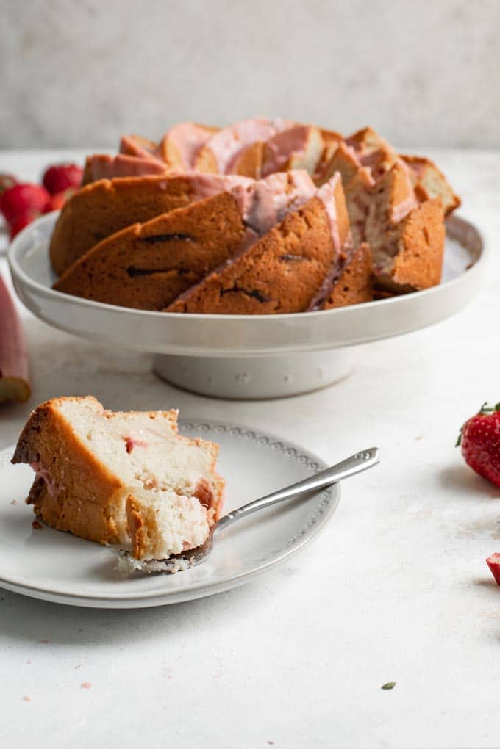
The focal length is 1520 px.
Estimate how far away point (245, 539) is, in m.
0.738
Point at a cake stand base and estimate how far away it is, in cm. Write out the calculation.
Location: (256, 374)
Edge pixels: (159, 377), (351, 369)
Apparent span = √((351 − 159)² + (377 − 369)²) = 192 px
Actual span ≈ 11.8 cm
Distance = focal length × actual span / apparent span = 1520 × 11.8 / 192 = 93.4 cm
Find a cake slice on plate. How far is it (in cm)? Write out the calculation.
Location: (118, 473)
Edge pixels: (18, 441), (220, 504)
Apparent span = √((220 − 18)² + (504 − 441)²) = 212 px
Actual span ≈ 10.5 cm
Distance = focal length × actual span / apparent span = 1520 × 10.5 / 212 = 75.3 cm
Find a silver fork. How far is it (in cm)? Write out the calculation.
Location: (262, 503)
Edge pixels: (147, 570), (376, 449)
Apparent span = √((376 − 147)² + (570 − 449)²) = 259 px
Actual span ≈ 12.9 cm
Distance = focal length × actual span / apparent span = 1520 × 12.9 / 259 = 75.7 cm
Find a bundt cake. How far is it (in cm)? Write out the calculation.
Location: (254, 219)
Edge pixels: (55, 228), (457, 204)
Apparent span = √((457 − 55)² + (228 − 204)²) = 403 px
Actual span ≈ 23.9 cm
Distance = focal length × actual span / apparent span = 1520 × 23.9 / 403 = 90.1 cm
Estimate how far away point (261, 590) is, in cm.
73.7
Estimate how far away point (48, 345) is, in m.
1.045
